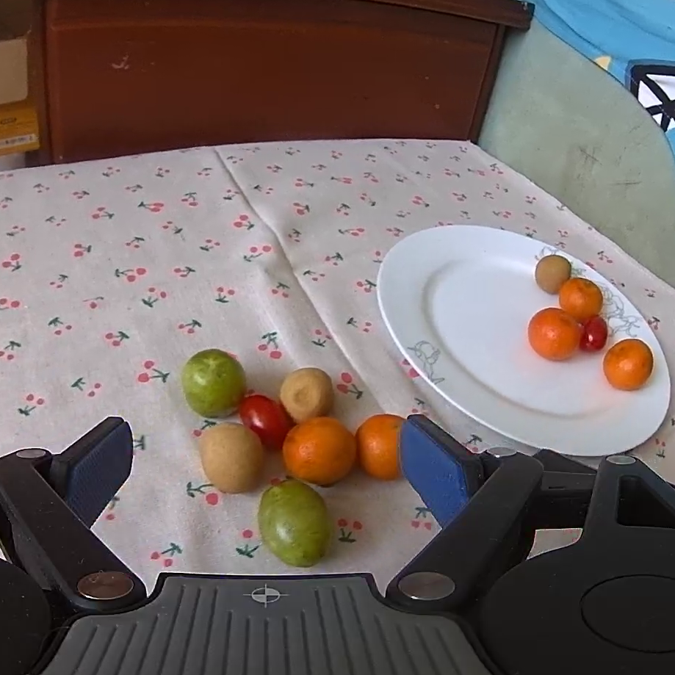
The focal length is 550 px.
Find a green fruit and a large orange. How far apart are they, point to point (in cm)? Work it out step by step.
Green fruit: pixel (293, 513), depth ~ 18.9 cm
Large orange: pixel (317, 446), depth ~ 21.2 cm
Difference across the image ~ 2.2 cm
Depth difference = 21.2 - 18.9 = 2.3 cm
Straight-line distance = sqrt(difference across the image**2 + depth difference**2) = sqrt(2.2**2 + 2.3**2) = 3.2 cm
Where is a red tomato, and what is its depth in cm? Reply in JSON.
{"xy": [260, 413], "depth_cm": 23.3}
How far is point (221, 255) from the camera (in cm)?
34.2
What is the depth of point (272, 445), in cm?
23.0
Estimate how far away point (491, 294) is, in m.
0.336
